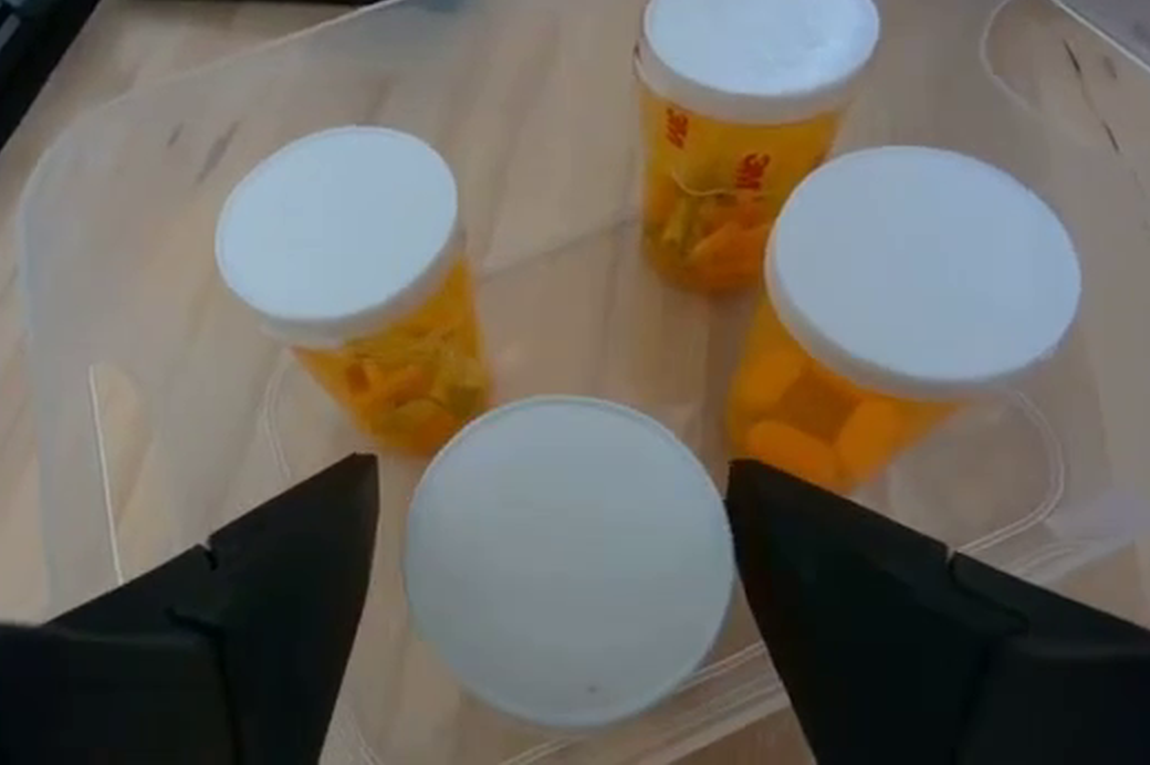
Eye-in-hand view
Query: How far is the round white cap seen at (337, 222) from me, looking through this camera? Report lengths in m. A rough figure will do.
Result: 0.12 meters.
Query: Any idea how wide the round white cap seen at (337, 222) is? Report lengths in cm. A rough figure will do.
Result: 4 centimeters.
